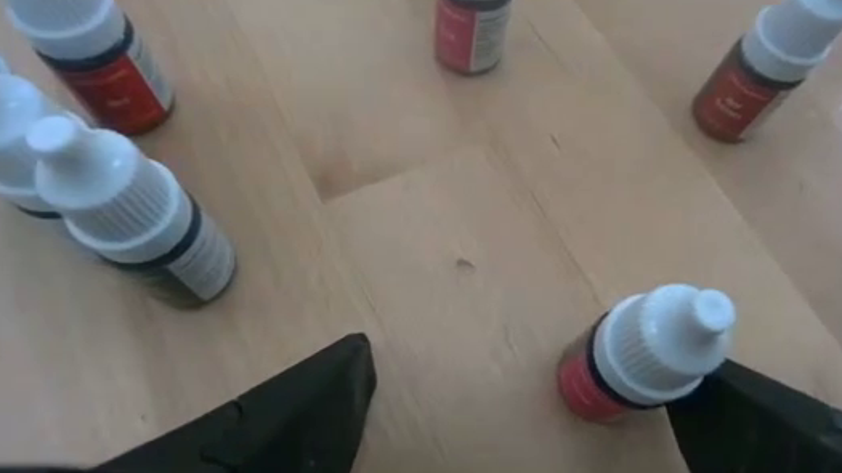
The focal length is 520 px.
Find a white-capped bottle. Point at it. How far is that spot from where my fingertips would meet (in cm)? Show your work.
Where the fingertips would meet: pixel (521, 353), depth ≈ 10.9 cm
White-capped bottle: pixel (137, 218), depth ≈ 7.8 cm
Ahead = object depth − fingertip depth = 7.8 − 10.9 = -3.1 cm
Right of the fingertips ≈ -6.1 cm
Down from the fingertips ≈ -2.5 cm
Total distance = √(ahead² + right² + down²) = √((-3.1)² + (-6.1)² + (-2.5)²) = 7.3 cm
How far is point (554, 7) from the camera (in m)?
0.149
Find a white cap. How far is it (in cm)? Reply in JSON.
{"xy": [663, 334], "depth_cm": 7.1}
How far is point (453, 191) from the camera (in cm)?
12.3
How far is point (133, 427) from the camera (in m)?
0.096
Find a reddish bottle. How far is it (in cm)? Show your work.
Position in the image: (770, 60)
Opposite edges: (753, 28), (804, 79)
Size in pixels = √((804 − 753)² + (79 − 28)²) = 72 px
True size ≈ 1.6 cm
Depth = focal length × true size / size in pixels = 520 × 1.6 / 72 = 11.6 cm
